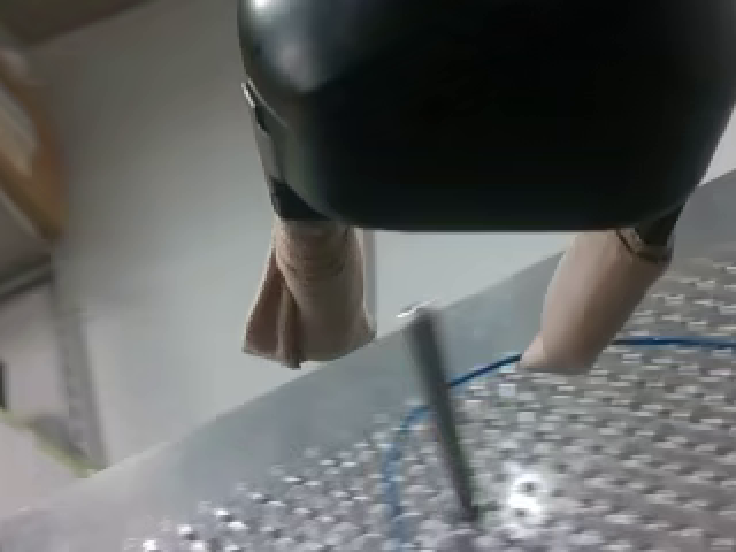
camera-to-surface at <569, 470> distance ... 33.4 centimeters.
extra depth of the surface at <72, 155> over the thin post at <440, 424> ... 152.8 centimeters.
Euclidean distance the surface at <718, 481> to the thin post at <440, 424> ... 14.9 centimeters.
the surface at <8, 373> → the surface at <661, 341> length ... 134.5 centimeters.
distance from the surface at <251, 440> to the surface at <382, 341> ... 9.1 centimeters.
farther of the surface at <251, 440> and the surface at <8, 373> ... The surface at <8, 373>.
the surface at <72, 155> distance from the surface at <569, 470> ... 171.8 centimeters.
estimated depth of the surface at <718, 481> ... 31.3 centimeters.
